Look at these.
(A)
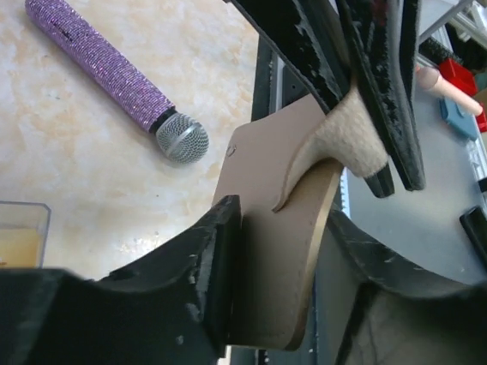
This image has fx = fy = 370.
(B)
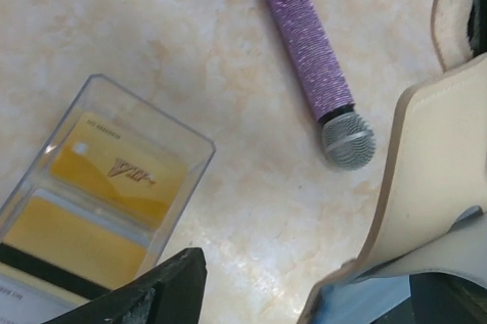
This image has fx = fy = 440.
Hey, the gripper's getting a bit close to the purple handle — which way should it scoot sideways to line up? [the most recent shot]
Right
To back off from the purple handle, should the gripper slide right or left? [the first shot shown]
Right
